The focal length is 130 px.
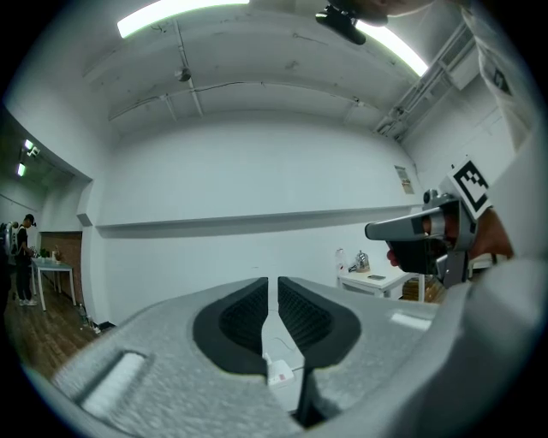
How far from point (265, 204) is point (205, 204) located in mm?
592

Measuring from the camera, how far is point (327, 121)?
1.761 meters

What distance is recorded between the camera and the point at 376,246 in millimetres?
1437

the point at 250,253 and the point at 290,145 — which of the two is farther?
the point at 290,145

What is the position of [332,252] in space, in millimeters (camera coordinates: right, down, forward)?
(659, 421, 1351)

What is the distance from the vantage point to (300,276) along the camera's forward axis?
4.088ft

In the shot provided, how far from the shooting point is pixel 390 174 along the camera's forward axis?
5.453 feet

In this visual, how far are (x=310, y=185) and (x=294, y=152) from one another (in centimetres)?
46.6

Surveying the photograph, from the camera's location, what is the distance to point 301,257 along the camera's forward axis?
4.275ft

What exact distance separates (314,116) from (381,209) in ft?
5.803

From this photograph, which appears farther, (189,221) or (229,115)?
(229,115)

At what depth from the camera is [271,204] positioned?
1.256 metres

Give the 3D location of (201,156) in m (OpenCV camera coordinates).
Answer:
(-0.839, -0.681, 1.305)

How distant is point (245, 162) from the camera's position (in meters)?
1.346

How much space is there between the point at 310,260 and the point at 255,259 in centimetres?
57.5

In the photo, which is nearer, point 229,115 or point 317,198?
point 317,198

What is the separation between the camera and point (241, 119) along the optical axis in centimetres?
153.4

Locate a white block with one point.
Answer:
[279, 373]
